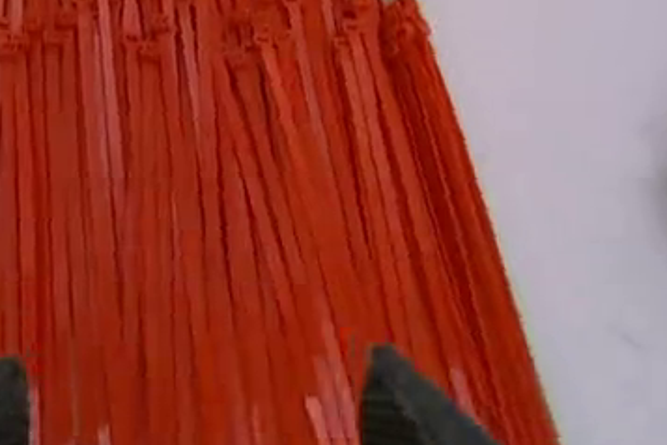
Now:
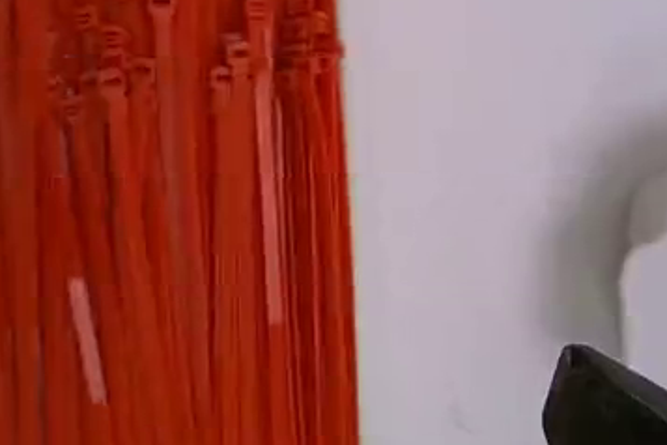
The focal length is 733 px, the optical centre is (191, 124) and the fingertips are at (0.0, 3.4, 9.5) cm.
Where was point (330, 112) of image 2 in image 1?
[429, 65]
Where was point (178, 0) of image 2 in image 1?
out of view
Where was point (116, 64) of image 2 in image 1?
[265, 31]
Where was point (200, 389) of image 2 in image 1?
[357, 244]
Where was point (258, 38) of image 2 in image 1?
[364, 23]
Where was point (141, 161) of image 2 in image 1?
[288, 87]
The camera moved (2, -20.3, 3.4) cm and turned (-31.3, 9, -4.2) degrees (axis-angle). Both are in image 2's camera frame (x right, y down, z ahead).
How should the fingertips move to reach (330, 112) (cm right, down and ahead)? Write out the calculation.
Match in image 1: (429, 65)
Lens distortion: small
Corrected for the turn = (429, 65) rotated by (31.3, -9, 4.2) degrees = (362, -374)
Disparity in y = -374 - 112 = -486 px
Pixels from centre = -374 - 124 = -498 px
Depth = (focal length × move down - pixels from centre × move ahead) / disparity = (733 × (-20.3) - (-498) × 3.4) / (-486) = (-14879.9 - (-1693.2)) / (-486) = -13186.7 / (-486) = 27.1 cm
Right of the camera = (x - centre x) × depth / focal length = (330 - 191) × 27.1 / 733 = 5.1 cm
Down from the camera = (y - centre y) × depth / focal length = (112 - 124) × 27.1 / 733 = -0.4 cm
Offset = (right, down, depth) - fingertips = (5.1, -0.4, 27.1) - (0.0, 3.4, 9.5) = (5.1, -3.8, 17.6) cm
If I closed now, would that point be between the fingertips? no
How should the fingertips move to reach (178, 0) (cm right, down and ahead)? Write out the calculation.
Match in image 1: out of view, so can't triangulate
Depth ≈ 25.8 cm
Right of the camera = (x - centre x) × depth / focal length = (178 - 191) × 25.8 / 733 = -0.5 cm
Down from the camera = (y - centre y) × depth / focal length = (0 - 124) × 25.8 / 733 = -4.4 cm
Offset = (right, down, depth) - fingertips = (-0.5, -4.4, 25.8) - (0.0, 3.4, 9.5) = (-0.5, -7.8, 16.3) cm
If I closed now, would that point be between the fingertips? no
